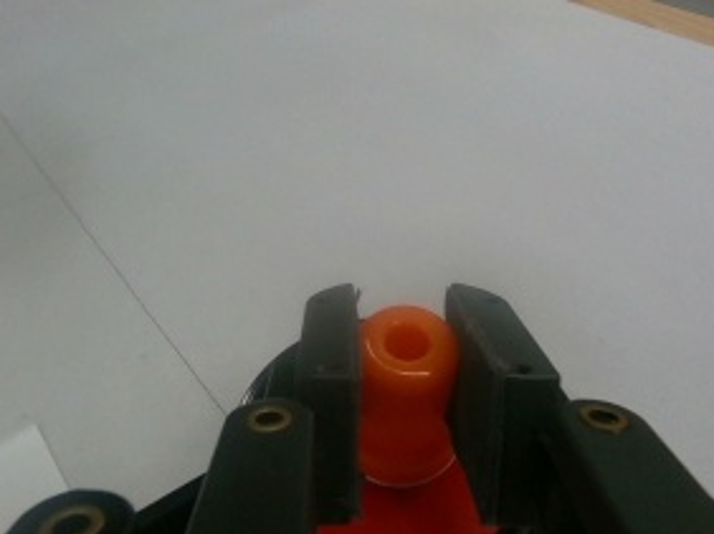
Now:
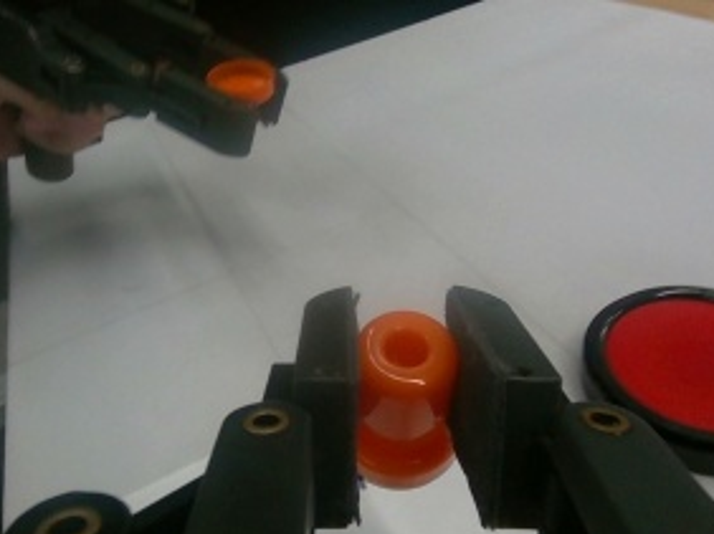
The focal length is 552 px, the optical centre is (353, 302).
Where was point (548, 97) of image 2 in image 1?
[289, 46]
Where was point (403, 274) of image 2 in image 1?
[26, 300]
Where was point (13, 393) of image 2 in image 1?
out of view
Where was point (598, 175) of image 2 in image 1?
[327, 148]
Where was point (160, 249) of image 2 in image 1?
out of view
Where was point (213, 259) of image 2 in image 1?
out of view
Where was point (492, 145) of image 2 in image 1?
[206, 105]
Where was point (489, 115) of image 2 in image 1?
[213, 65]
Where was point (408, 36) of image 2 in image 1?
out of view
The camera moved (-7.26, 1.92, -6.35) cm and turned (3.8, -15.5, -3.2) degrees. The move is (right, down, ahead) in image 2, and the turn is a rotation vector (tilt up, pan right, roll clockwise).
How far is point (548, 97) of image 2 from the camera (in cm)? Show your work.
Match in image 1: (289, 46)
Lens distortion: small
Without the rotation = (289, 46) rotated by (-3.8, 15.5, 3.2) degrees = (452, 88)
Disparity in x = 452 − 548 = -96 px
Pixels from centre = 452 − 353 = 99 px
Depth = (focal length × move right − pixels from centre × move ahead) ÷ disparity = (552 × (-7.26) − 99 × (-6.35)) ÷ (-96) = (-4007.52 − (-628.65)) ÷ (-96) = -3378.87 ÷ (-96) = 35.2 cm
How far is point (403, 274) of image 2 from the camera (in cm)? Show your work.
Match in image 1: (26, 300)
Lens distortion: small
Without the rotation = (26, 300) rotated by (-3.8, 15.5, 3.2) degrees = (203, 323)
Disparity in x = 203 − 403 = -200 px
Pixels from centre = 203 − 353 = -150 px
Depth = (focal length × move right − pixels from centre × move ahead) ÷ disparity = (552 × (-7.26) − (-150) × (-6.35)) ÷ (-200) = (-4007.52 − 952.5) ÷ (-200) = -4960.02 ÷ (-200) = 24.8 cm
